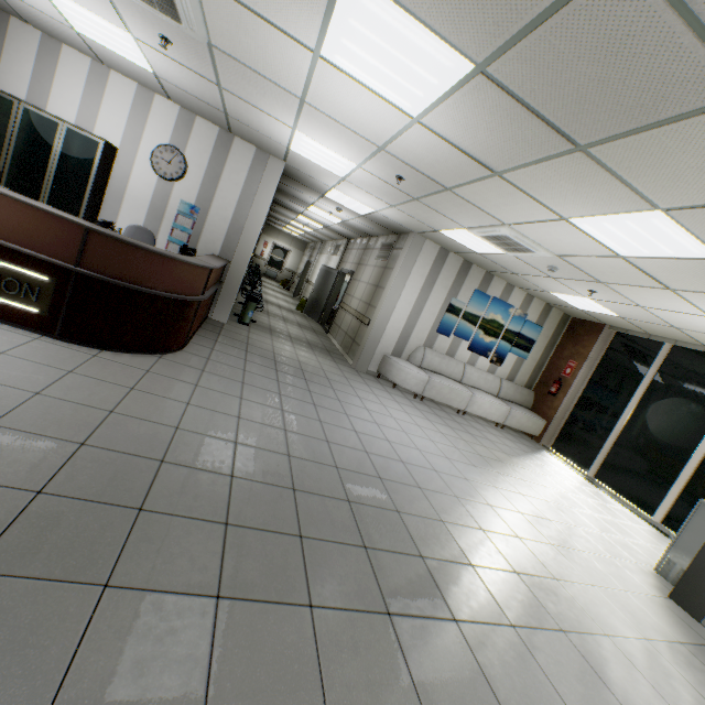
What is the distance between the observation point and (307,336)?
9.62 metres

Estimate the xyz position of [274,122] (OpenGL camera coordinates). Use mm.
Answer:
(-1067, 3156, -4844)

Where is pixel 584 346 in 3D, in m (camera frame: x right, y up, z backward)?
(5.72, 0.15, -8.70)

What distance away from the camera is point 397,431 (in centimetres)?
527

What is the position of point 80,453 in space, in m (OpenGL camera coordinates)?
(-1.75, -0.65, -2.27)

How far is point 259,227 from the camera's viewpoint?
6809 mm

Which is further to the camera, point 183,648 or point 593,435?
point 593,435

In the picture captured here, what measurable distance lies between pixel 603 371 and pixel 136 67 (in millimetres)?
10559

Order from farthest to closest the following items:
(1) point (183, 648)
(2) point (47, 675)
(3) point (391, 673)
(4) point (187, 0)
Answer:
1. (4) point (187, 0)
2. (3) point (391, 673)
3. (1) point (183, 648)
4. (2) point (47, 675)

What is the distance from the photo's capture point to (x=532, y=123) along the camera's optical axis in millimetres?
2619

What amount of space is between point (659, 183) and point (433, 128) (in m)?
1.86

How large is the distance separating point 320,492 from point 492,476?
10.7 feet

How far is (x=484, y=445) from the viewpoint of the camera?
6555mm

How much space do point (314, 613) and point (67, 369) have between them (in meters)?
2.91

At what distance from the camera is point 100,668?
131cm

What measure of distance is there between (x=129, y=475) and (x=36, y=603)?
89 cm

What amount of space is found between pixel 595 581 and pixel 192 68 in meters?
7.21

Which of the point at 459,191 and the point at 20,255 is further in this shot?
the point at 459,191

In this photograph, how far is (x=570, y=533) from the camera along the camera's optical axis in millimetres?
4336

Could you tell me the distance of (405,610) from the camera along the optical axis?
2.16m

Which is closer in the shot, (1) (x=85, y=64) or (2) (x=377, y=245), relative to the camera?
(1) (x=85, y=64)

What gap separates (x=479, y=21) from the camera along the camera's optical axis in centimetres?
198

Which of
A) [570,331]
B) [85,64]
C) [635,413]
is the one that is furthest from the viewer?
[570,331]
